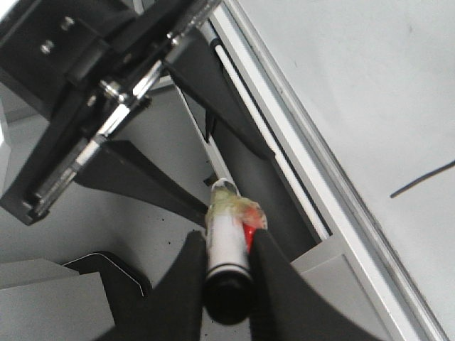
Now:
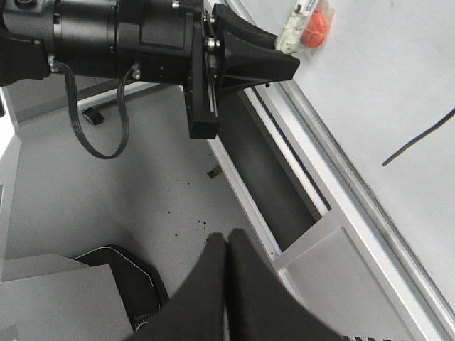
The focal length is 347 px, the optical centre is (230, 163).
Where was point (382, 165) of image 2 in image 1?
[390, 196]
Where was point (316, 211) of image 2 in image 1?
[315, 233]
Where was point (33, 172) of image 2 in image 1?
hidden
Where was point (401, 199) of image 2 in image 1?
[408, 235]
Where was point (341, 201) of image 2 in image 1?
[343, 228]
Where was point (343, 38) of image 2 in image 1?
[353, 62]
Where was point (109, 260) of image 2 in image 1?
[99, 267]
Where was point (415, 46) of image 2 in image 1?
[433, 77]
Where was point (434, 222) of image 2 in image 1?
[444, 262]
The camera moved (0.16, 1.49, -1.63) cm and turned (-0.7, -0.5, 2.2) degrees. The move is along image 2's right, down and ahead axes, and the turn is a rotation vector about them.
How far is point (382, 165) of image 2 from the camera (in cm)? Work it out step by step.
Match in image 1: (390, 196)
Lens distortion: small
Corrected for the turn = (390, 196) rotated by (0.7, 0.5, -2.2) degrees = (395, 186)
Parallax in y = 186 - 165 = 21 px
Pixels from centre = 186 - 163 = 23 px
Depth = (focal length * move down - pixels from centre * move ahead) / parallax = (347 * 1.49 - 23 * (-1.63)) / 21 = (517.03 - (-37.49)) / 21 = 554.52 / 21 = 26.4 cm
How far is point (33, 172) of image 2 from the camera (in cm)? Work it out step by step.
Match in image 1: hidden, so can't triangulate
Depth: about 124.2 cm
